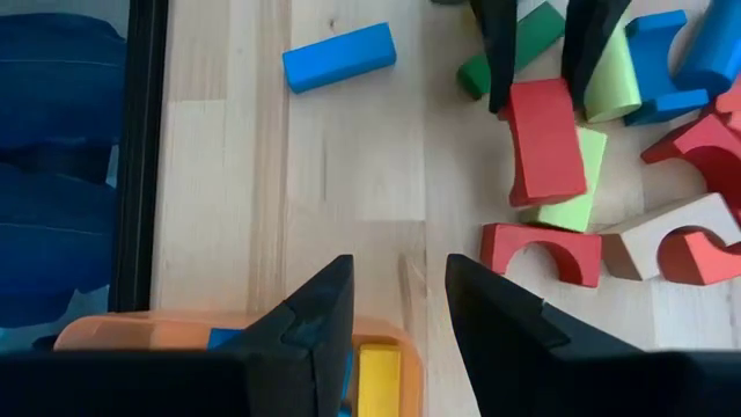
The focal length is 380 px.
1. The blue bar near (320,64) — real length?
7.4 cm
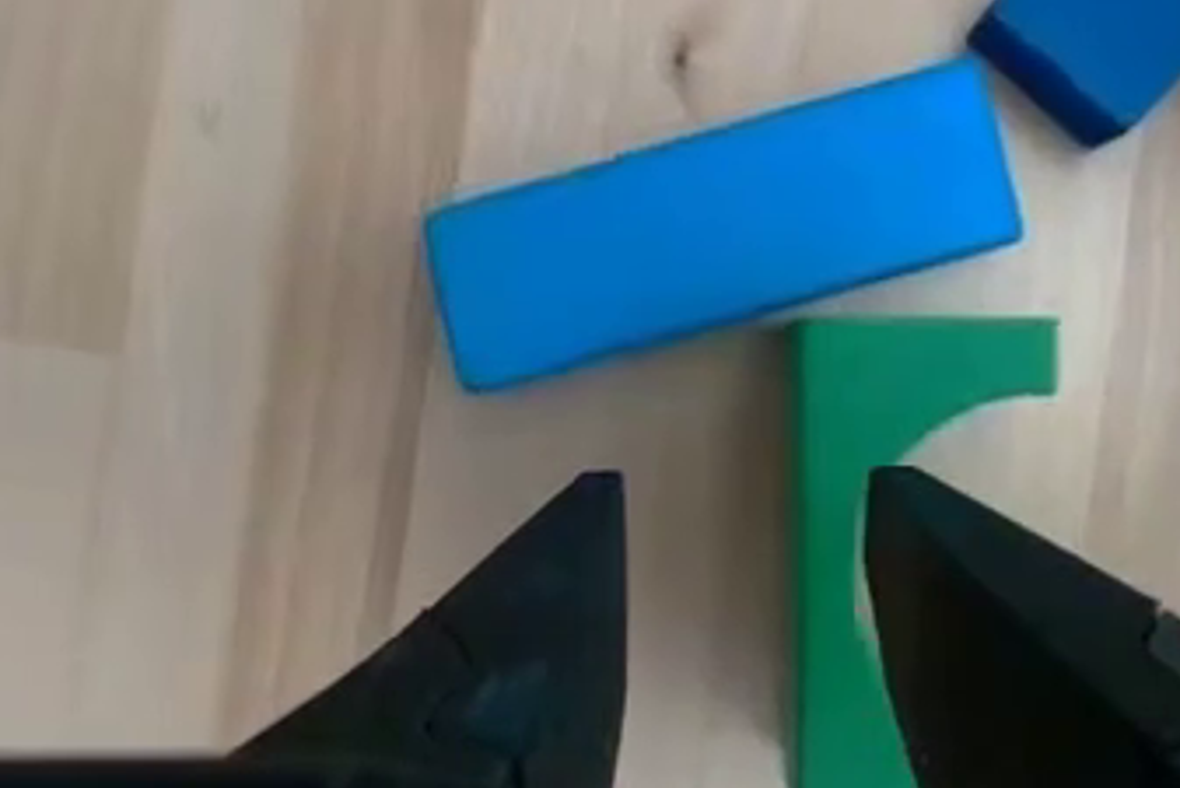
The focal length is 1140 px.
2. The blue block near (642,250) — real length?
7.5 cm
